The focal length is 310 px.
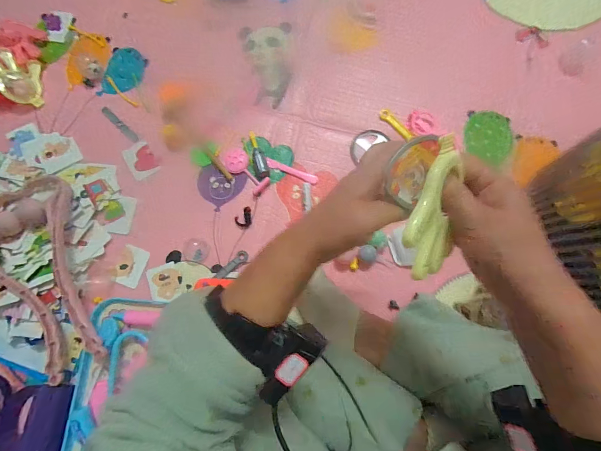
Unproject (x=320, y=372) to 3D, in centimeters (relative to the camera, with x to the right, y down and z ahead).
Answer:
(2.7, 19.9, 42.4)

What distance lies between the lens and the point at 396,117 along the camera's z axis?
58.0 centimetres

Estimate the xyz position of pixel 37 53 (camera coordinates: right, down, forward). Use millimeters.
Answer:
(-517, -338, 617)

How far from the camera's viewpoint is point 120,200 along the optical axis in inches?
22.41

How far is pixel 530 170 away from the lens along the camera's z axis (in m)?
0.553

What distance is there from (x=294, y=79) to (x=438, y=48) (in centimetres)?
28.3

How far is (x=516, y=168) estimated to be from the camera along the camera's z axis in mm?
562

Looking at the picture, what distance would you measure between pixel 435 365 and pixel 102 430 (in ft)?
1.253

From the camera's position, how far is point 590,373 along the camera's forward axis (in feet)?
0.711

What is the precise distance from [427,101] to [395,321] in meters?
0.408

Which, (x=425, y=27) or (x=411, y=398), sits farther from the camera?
(x=425, y=27)

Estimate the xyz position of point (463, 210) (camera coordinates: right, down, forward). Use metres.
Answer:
(0.128, -0.012, 0.246)

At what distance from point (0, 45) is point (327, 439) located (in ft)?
2.911

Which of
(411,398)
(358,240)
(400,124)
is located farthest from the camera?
(400,124)

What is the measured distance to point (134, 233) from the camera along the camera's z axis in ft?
1.838

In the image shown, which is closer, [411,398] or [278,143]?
[411,398]

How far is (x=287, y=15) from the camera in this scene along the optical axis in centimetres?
62.2

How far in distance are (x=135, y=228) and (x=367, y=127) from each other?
0.459m

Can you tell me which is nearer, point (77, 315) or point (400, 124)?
point (77, 315)

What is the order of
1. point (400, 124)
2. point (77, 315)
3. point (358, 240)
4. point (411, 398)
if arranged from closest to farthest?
1. point (358, 240)
2. point (411, 398)
3. point (77, 315)
4. point (400, 124)

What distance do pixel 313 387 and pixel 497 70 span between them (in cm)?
64.6

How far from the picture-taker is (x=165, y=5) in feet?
2.075

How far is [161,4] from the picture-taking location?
2.082ft
